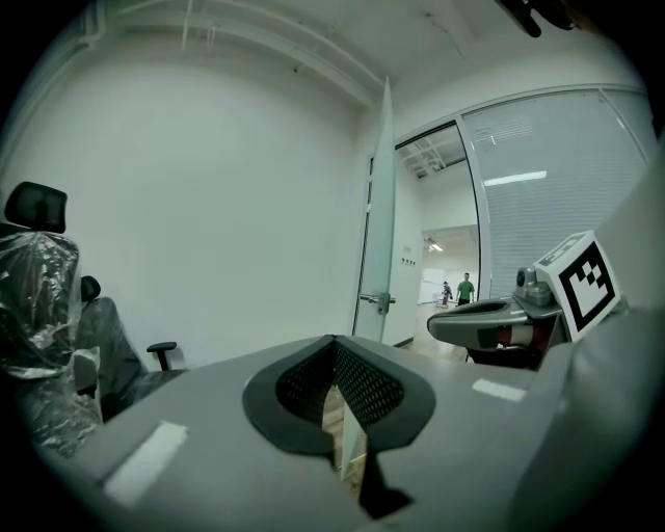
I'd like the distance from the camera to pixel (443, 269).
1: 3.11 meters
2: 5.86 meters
1
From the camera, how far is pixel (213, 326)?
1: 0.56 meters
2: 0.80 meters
2
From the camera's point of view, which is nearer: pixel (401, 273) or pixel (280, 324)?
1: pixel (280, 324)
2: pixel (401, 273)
1
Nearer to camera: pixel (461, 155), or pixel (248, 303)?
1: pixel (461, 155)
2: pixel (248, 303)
2
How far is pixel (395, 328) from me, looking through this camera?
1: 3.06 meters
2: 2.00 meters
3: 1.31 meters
2
